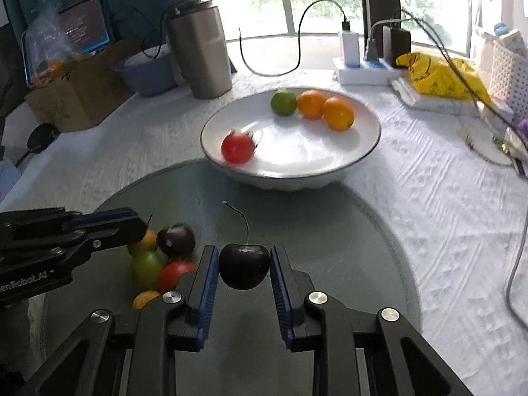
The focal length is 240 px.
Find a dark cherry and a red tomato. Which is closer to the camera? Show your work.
Dark cherry: pixel (244, 266), depth ≈ 11.7 cm
Red tomato: pixel (236, 147), depth ≈ 21.4 cm
Comparison: 11.7 < 21.4
Answer: dark cherry
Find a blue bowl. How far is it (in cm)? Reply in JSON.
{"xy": [146, 74], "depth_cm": 39.6}
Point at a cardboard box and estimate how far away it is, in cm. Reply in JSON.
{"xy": [77, 97], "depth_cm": 35.6}
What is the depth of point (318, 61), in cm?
43.4
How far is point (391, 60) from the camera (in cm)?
28.9
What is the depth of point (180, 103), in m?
0.395
